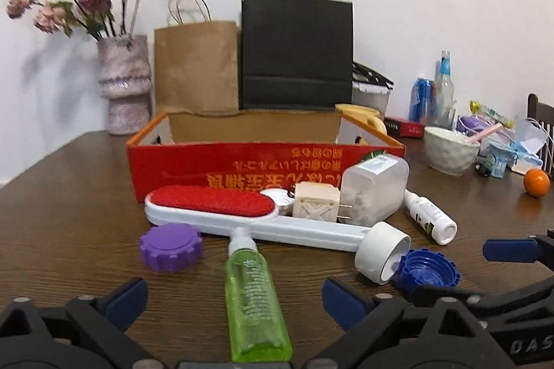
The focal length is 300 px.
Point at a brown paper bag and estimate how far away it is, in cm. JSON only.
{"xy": [196, 56], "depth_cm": 63.6}
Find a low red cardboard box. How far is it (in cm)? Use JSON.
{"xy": [252, 150], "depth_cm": 31.2}
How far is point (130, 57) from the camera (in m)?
0.584
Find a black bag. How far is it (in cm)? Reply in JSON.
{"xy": [296, 40], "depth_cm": 57.7}
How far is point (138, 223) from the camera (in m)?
0.303
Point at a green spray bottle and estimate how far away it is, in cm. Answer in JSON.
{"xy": [258, 338], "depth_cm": 14.4}
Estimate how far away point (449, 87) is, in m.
0.653
